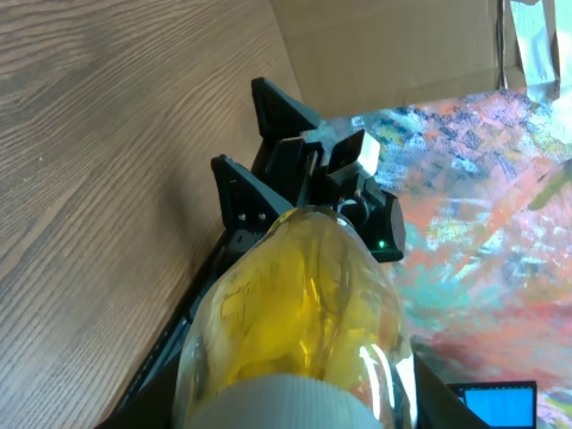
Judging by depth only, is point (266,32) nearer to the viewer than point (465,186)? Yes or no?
Yes.
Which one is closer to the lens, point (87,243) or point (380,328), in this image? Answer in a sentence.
For point (87,243) versus point (380,328), closer to the camera is point (380,328).
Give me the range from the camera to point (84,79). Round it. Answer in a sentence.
Point (84,79) appears at a camera distance of 41 centimeters.
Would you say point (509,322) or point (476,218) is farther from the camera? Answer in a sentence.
Seen from the camera, of point (509,322) and point (476,218) the further one is point (509,322).
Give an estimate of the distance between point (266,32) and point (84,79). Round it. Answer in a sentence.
Measured in 3D, the distance from point (266,32) to point (84,79) is 49 centimeters.
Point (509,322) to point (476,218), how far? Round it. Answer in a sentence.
The distance from point (509,322) to point (476,218) is 47 centimeters.
